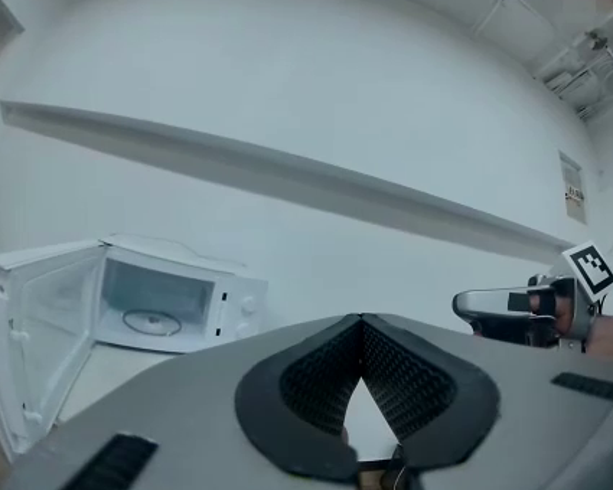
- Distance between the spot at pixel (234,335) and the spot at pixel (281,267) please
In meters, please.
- About 0.387 meters, straight-line.
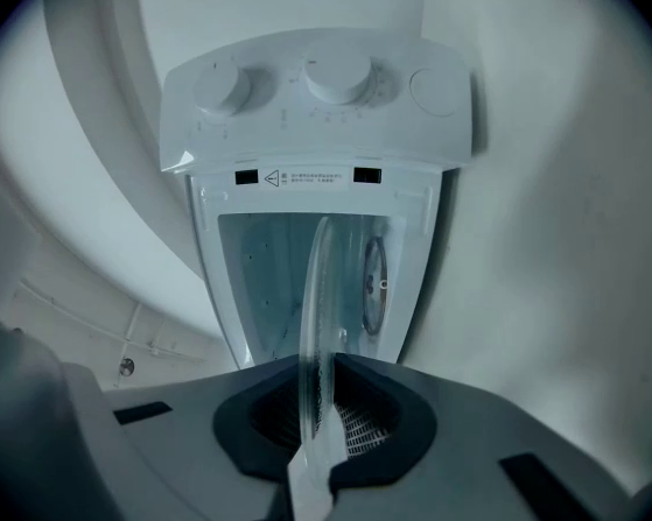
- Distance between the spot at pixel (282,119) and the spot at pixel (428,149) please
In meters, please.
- About 0.100 meters, straight-line.
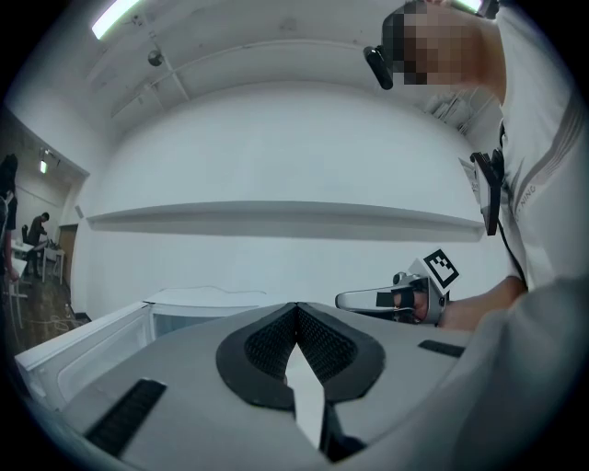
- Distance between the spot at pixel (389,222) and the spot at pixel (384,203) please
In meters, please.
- About 0.215 meters, straight-line.
